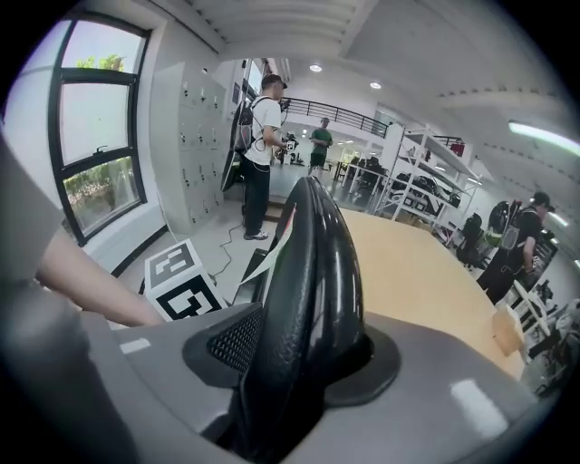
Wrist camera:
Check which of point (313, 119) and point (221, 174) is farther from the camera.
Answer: point (313, 119)
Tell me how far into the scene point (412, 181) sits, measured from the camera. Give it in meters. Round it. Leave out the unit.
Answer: 1.6
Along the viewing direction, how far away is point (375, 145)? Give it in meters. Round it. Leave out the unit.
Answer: 5.3
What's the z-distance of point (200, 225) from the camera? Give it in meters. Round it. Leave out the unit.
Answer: 1.6
